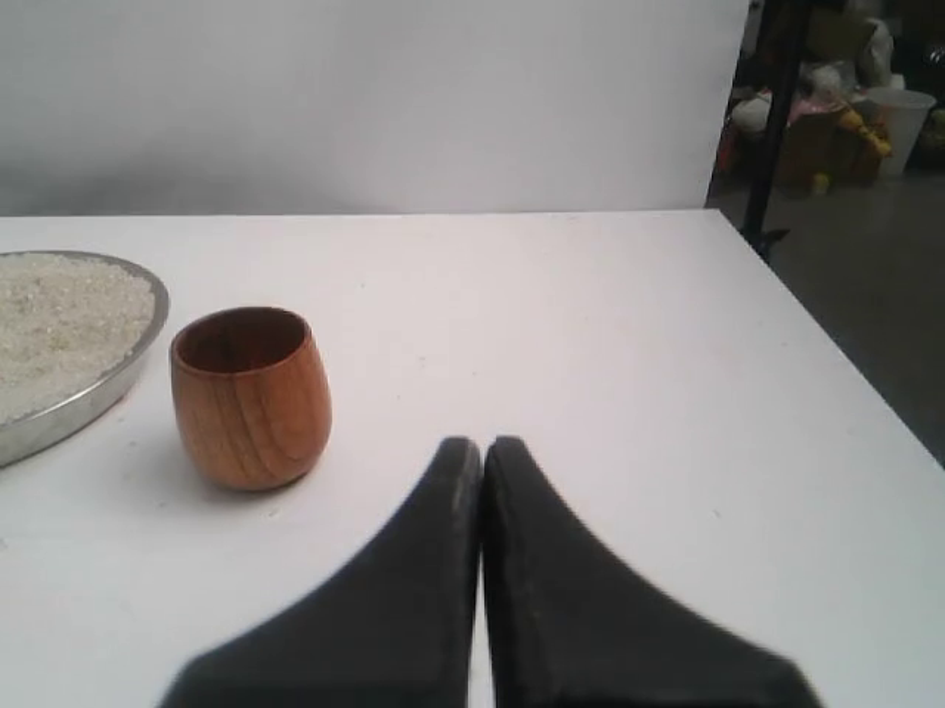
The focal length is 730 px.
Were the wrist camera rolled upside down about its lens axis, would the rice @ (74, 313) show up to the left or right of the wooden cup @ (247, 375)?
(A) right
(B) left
A

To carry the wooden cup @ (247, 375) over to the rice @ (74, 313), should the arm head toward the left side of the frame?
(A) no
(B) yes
B

